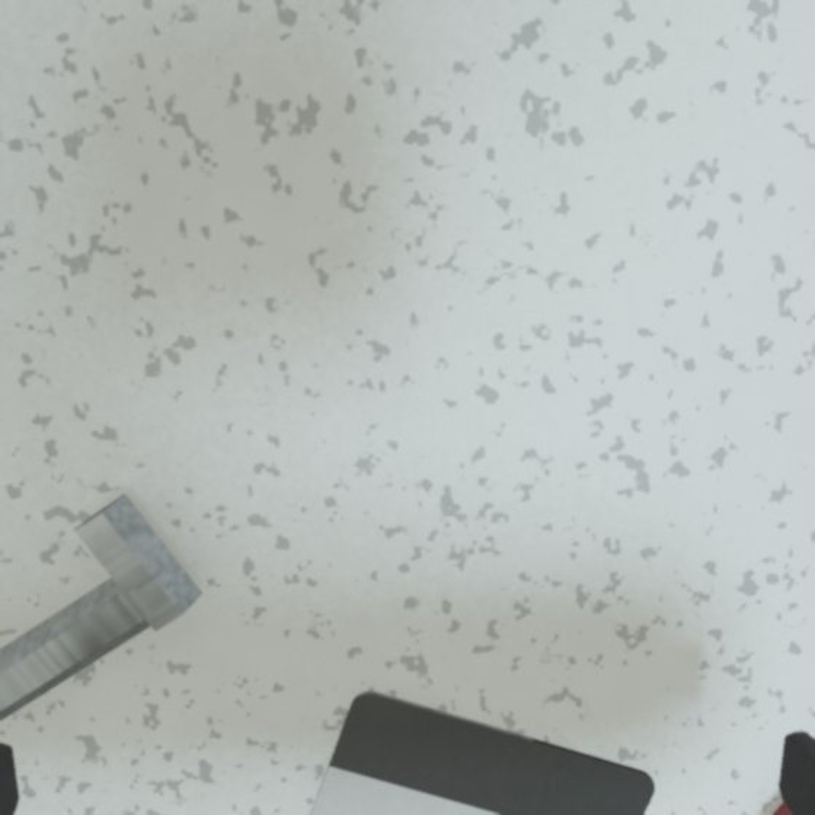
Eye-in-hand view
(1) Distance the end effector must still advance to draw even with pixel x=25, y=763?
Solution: Roughly 2.0 centimetres ahead of the tips.
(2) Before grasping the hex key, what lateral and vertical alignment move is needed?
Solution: 4.3 centimetres to the left and 1.7 centimetres up in the end effector's frame.
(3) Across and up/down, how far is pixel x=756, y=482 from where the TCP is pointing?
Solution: You'd go 5.5 centimetres to the right and 3.3 centimetres up.
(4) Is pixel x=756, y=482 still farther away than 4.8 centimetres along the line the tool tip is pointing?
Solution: No
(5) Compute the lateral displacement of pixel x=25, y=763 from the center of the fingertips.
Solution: That's 6.2 centimetres to the left.
